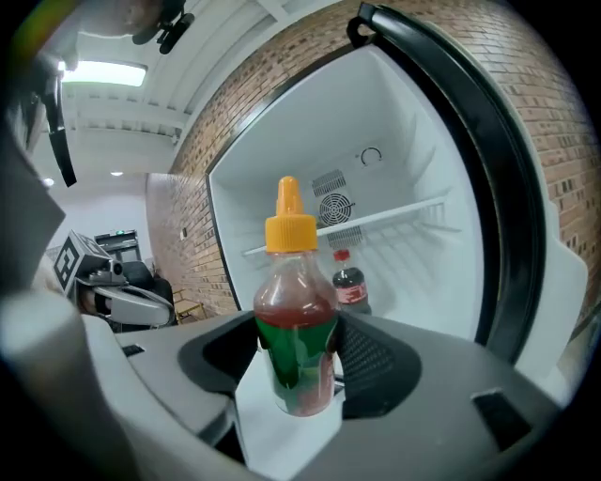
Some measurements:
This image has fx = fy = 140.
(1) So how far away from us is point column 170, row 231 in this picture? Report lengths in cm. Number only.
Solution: 162.6
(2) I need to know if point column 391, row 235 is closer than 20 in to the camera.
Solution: Yep
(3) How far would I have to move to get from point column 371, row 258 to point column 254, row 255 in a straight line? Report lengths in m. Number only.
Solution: 0.279
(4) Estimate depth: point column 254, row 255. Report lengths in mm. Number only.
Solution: 335
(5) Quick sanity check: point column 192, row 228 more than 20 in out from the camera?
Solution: Yep
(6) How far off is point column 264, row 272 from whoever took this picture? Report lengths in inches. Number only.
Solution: 13.6
